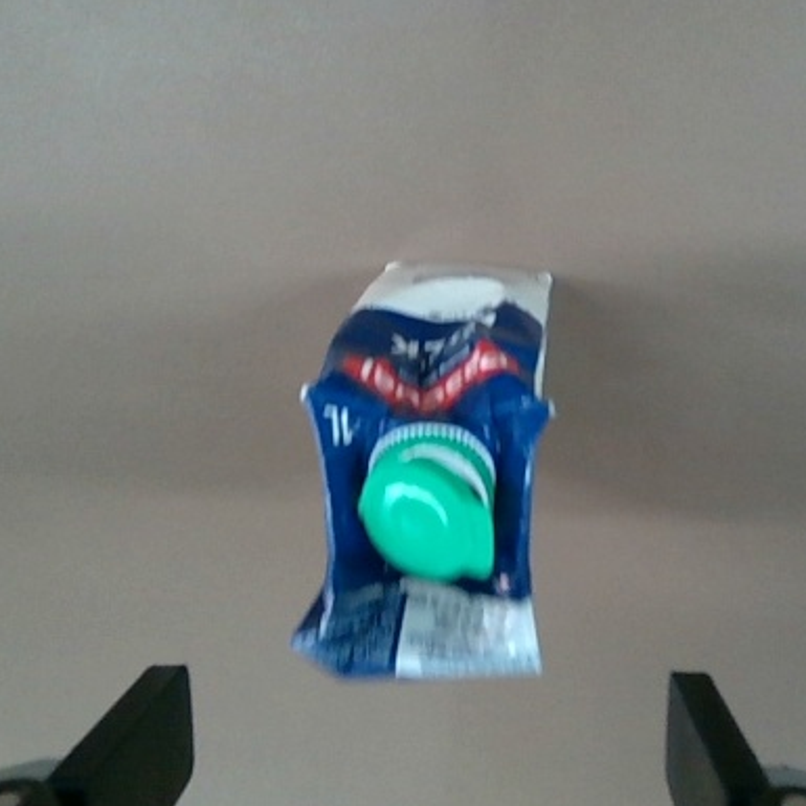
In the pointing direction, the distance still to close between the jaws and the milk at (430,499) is 20 mm.
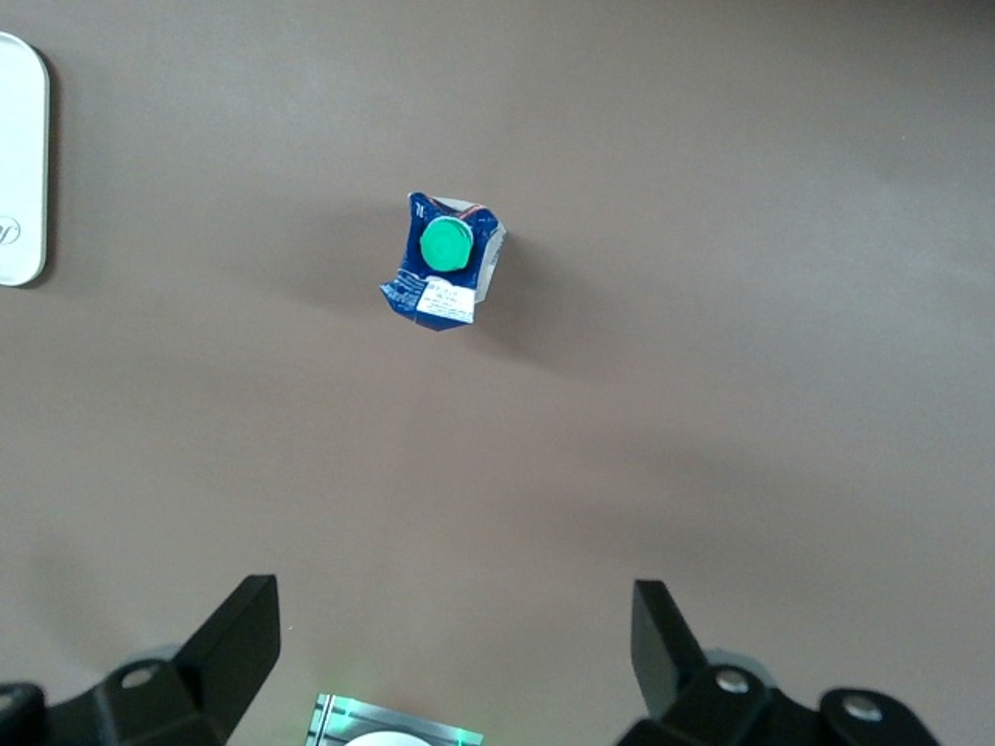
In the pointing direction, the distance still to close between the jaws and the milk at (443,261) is 221 mm.
